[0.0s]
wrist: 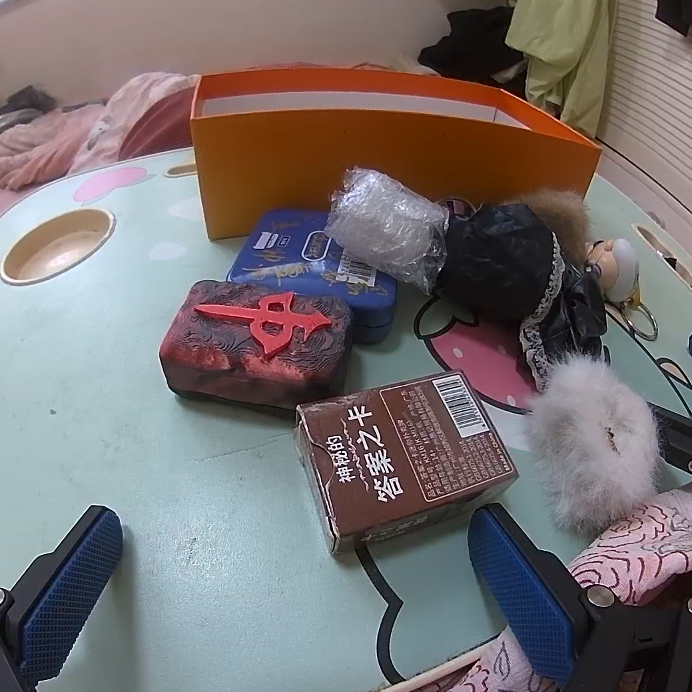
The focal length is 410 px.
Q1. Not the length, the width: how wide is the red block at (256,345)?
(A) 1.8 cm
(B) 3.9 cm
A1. B

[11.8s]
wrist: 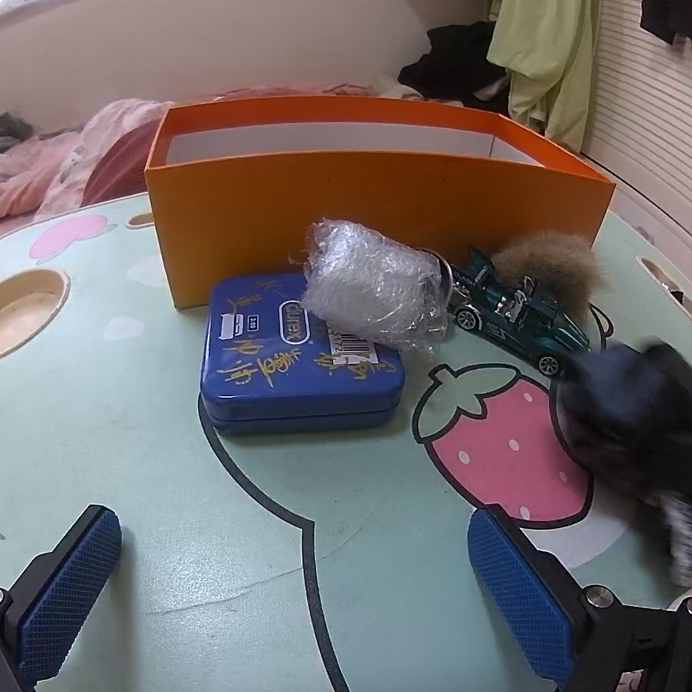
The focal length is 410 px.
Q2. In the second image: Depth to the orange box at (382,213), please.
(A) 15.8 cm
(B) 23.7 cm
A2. A

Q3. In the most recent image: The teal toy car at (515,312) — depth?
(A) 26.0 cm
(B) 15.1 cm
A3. B

